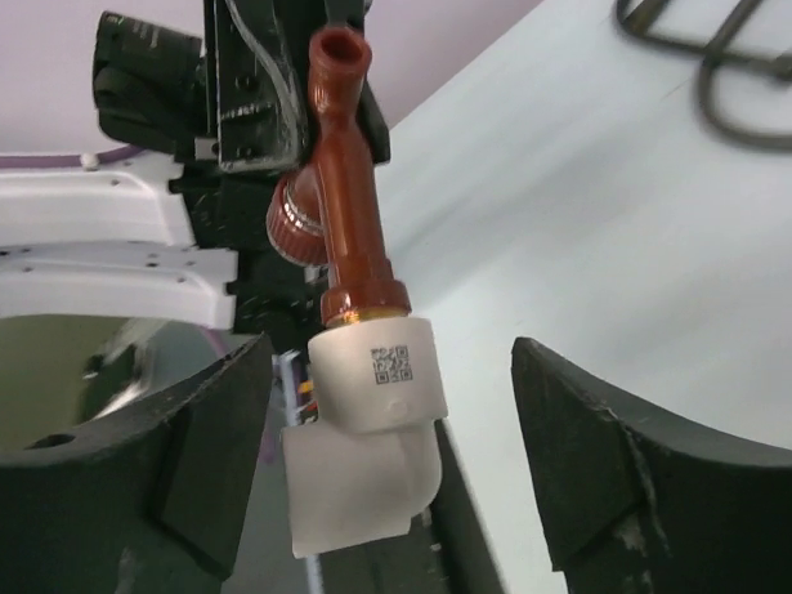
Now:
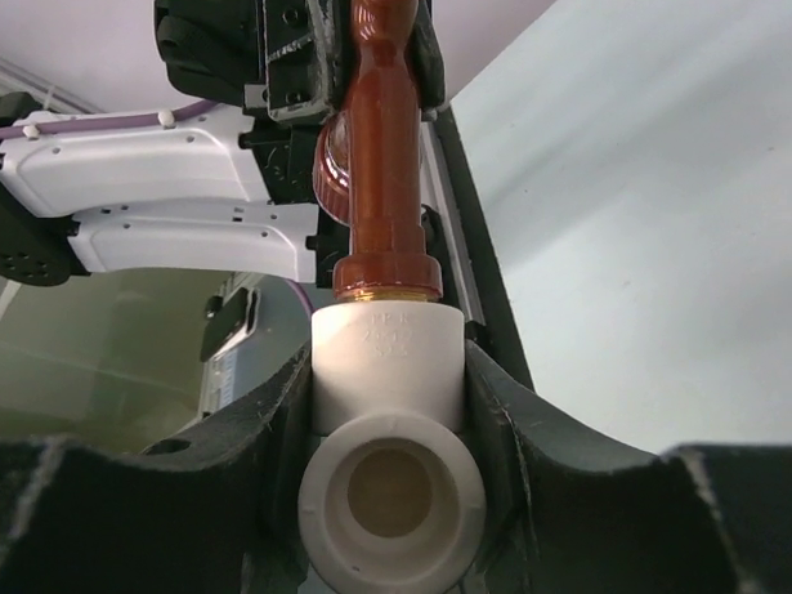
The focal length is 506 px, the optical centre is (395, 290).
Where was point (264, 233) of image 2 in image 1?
[181, 279]
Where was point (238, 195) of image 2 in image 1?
[161, 239]
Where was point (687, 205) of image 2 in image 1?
[562, 255]
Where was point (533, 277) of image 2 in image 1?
[438, 320]
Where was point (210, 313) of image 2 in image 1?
[88, 374]
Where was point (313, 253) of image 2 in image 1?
[233, 298]
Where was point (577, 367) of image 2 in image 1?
[482, 398]
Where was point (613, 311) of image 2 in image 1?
[509, 346]
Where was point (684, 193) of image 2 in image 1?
[560, 246]
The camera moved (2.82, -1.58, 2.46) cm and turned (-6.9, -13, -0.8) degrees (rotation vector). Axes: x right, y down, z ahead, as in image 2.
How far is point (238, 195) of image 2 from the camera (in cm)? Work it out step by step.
Match in image 1: (161, 239)
Lens distortion: small
With the camera's turn undone = (161, 239) rotated by (6.9, 13, 0.8) degrees = (287, 180)
Shift in x = 287 - 238 = 49 px
Pixels from centre = 287 - 395 = -108 px
Depth = (focal length * move right - pixels from centre * move ahead) / shift = (506 * 2.82 - (-108) * 2.46) / 49 = (1426.92 - (-265.68)) / 49 = 1692.6 / 49 = 34.5 cm
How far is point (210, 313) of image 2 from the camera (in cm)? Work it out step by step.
Match in image 1: (88, 374)
Lens distortion: small
With the camera's turn undone = (88, 374) rotated by (6.9, 13, 0.8) degrees = (230, 304)
Shift in x = 230 - 210 = 20 px
Pixels from centre = 230 - 395 = -165 px
Depth = (focal length * move right - pixels from centre * move ahead) / shift = (506 * 2.82 - (-165) * 2.46) / 20 = (1426.92 - (-405.9)) / 20 = 1832.82 / 20 = 91.6 cm
